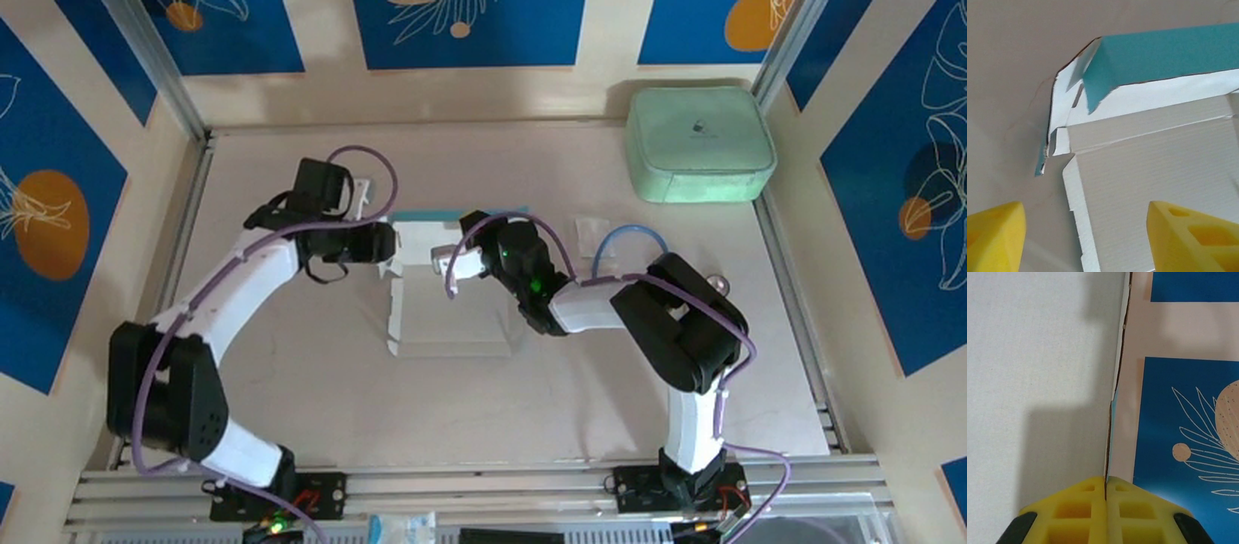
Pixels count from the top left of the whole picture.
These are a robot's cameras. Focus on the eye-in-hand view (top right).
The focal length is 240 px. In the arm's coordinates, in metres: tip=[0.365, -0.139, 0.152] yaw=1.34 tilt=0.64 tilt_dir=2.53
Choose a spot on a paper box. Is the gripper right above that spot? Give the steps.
Paper box: pixel (1162, 161)
Spot straight below the gripper: (1047, 182)
Error right in the image ≈ 0.118 m
Error up in the image ≈ 0.017 m
Image right, in the arm's axes = (cos(yaw), sin(yaw)) = (cos(1.34), sin(1.34)) = (0.229, 0.973)
Image up, in the arm's axes = (-sin(yaw), cos(yaw)) = (-0.973, 0.229)
Move = error right × image right + error up × image up = 0.118 × (0.229, 0.973) + 0.017 × (-0.973, 0.229) = (0.010, 0.119) m
Goal = tip + move = (0.365, -0.139) + (0.010, 0.119) = (0.375, -0.020) m
Distance to move = √(0.010² + 0.119²) = 0.119 m
Lined up (within 0.02 m)? 0.119 ≥ 0.02, so no
